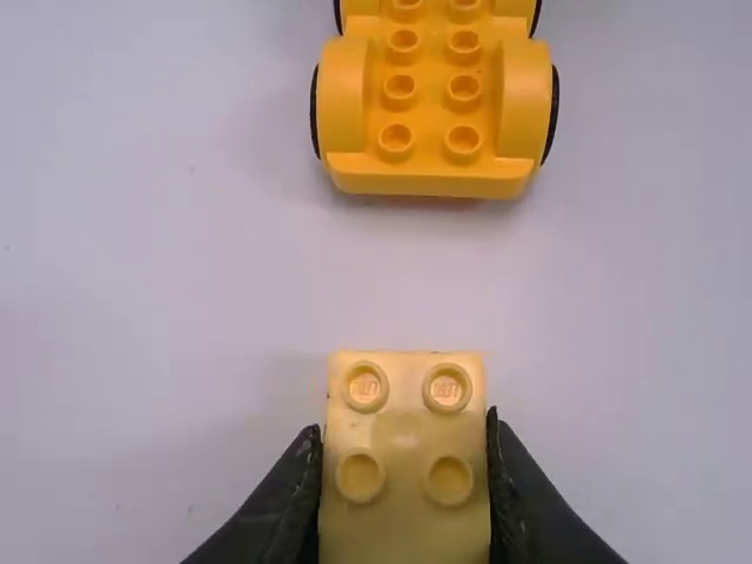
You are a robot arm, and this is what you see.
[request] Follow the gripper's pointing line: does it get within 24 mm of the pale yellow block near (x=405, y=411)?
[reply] yes
